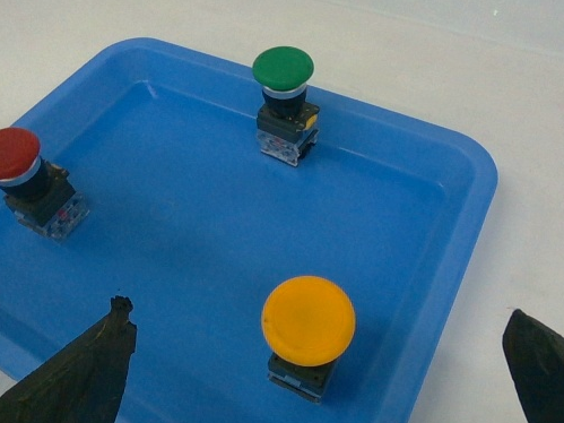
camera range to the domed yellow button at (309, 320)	18.2 cm
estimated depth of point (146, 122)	37.0 cm
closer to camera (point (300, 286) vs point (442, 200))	point (300, 286)
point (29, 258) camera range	29.6 cm
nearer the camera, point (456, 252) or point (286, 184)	point (456, 252)
